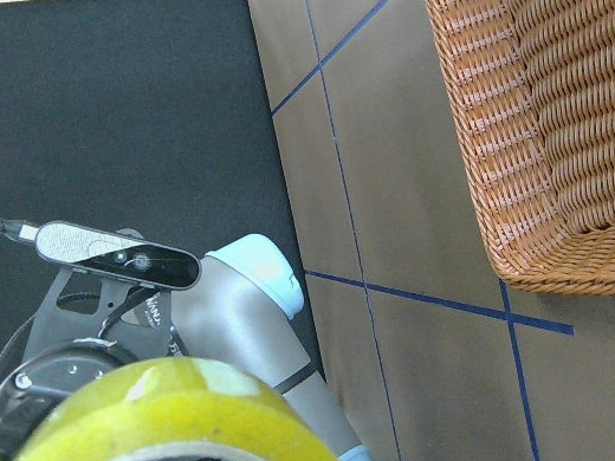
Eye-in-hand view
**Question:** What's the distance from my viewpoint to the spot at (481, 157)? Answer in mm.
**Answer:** roughly 481 mm

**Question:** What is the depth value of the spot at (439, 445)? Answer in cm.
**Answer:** roughly 82.9 cm

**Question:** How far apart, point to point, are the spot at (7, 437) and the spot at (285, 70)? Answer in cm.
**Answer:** roughly 101.4 cm

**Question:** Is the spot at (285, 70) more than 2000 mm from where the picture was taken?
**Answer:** no

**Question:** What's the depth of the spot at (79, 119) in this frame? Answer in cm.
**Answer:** roughly 124.4 cm

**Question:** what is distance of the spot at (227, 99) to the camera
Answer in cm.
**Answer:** roughly 133.1 cm

